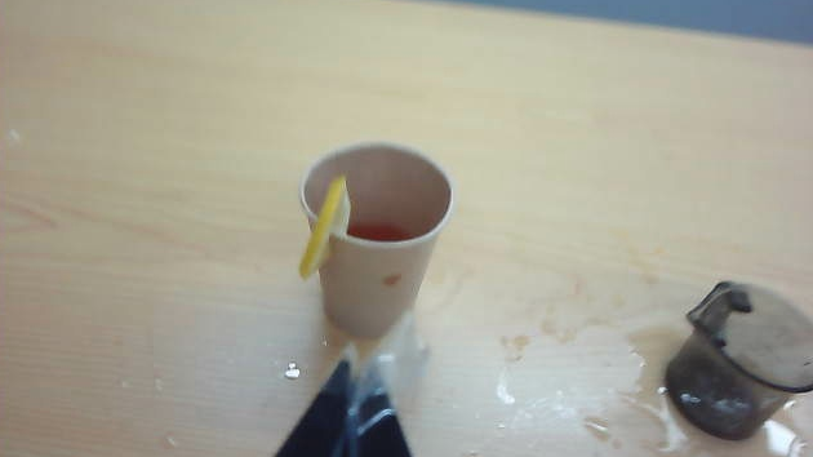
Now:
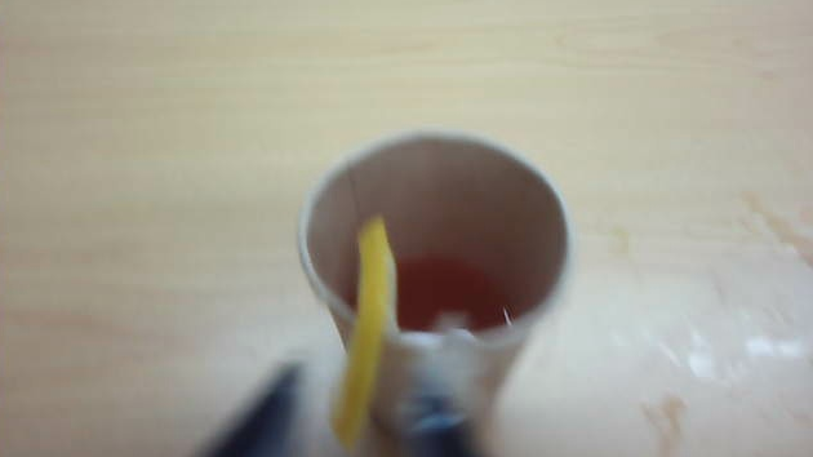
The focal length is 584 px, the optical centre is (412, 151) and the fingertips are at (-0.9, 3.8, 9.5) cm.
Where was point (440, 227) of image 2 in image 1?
[389, 203]
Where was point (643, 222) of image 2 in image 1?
[538, 234]
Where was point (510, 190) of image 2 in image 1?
[428, 181]
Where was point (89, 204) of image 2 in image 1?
[166, 163]
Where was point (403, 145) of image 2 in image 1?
[371, 148]
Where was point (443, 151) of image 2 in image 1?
[394, 156]
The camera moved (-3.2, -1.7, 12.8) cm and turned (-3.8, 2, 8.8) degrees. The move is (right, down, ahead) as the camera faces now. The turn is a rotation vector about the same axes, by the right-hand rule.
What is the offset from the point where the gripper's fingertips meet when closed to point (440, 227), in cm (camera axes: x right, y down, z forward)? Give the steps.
In image 1: (389, 203)
Lens distortion: small
Without the rotation = (389, 203) rotated by (3.8, -2, -8.8) degrees = (374, 169)
Disparity in x = 374 − 440 = -66 px
Pixels from centre = 374 − 412 = -38 px
Depth = (focal length × move right − pixels from centre × move ahead) / disparity = (584 × (-3.2) − (-38) × 12.8) / (-66) = (-1868.8 − (-486.4)) / (-66) = -1382.4 / (-66) = 20.9 cm
Right of the camera = (x − centre x) × depth / focal length = (440 − 412) × 20.9 / 584 = 1.0 cm
Down from the camera = (y − centre y) × depth / focal length = (227 − 151) × 20.9 / 584 = 2.7 cm
Offset = (right, down, depth) − fingertips = (1.0, 2.7, 20.9) − (-0.9, 3.8, 9.5) = (1.9, -1.1, 11.4) cm
Is that point where the fingertips would close? no
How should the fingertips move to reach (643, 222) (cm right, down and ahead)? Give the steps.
In image 1: (538, 234)
Lens distortion: small
Without the rotation = (538, 234) rotated by (3.8, -2, -8.8) degrees = (524, 176)
Disparity in x = 524 − 643 = -119 px
Pixels from centre = 524 − 412 = 112 px
Depth = (focal length × move right − pixels from centre × move ahead) / disparity = (584 × (-3.2) − 112 × 12.8) / (-119) = (-1868.8 − 1433.6) / (-119) = -3302.4 / (-119) = 27.8 cm
Right of the camera = (x − centre x) × depth / focal length = (643 − 412) × 27.8 / 584 = 11.0 cm
Down from the camera = (y − centre y) × depth / focal length = (222 − 151) × 27.8 / 584 = 3.4 cm
Offset = (right, down, depth) − fingertips = (11.0, 3.4, 27.8) − (-0.9, 3.8, 9.5) = (11.9, -0.4, 18.3) cm
Is that point where the fingertips would close? no
